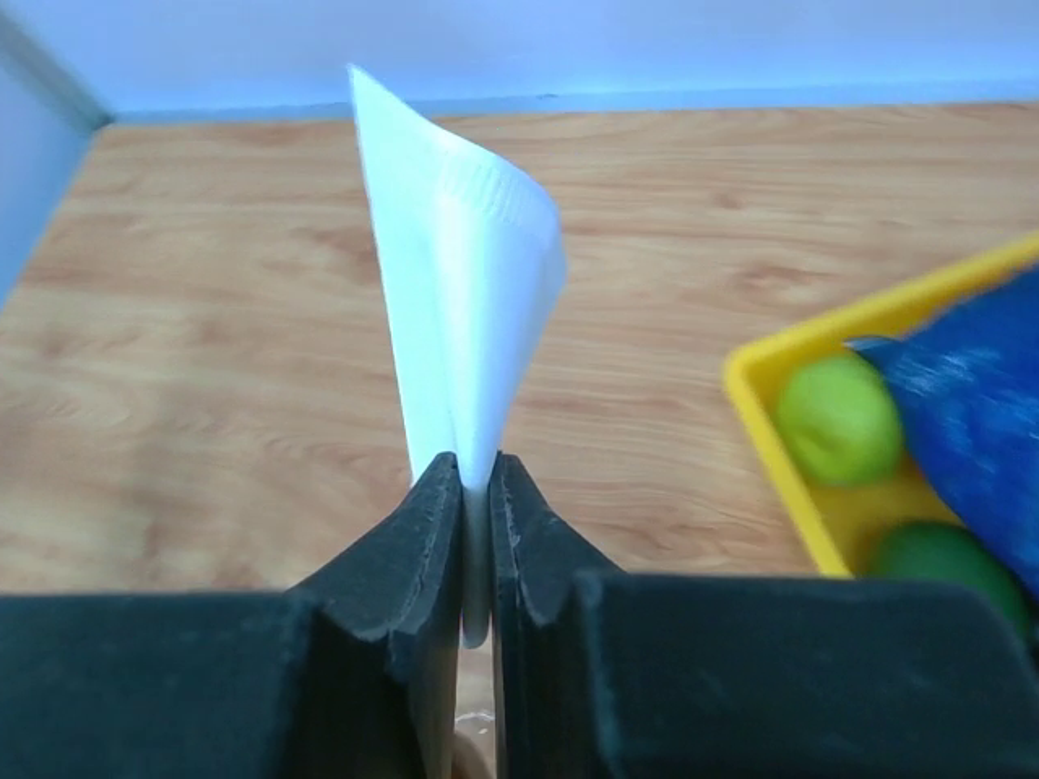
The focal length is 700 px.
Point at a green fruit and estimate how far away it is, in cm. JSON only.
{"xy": [840, 429], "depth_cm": 35.1}
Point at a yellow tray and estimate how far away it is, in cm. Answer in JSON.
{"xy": [844, 518], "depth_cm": 39.1}
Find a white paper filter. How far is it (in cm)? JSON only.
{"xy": [461, 211], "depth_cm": 11.8}
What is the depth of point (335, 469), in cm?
51.7
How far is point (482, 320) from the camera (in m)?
0.12
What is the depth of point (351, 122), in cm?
66.9
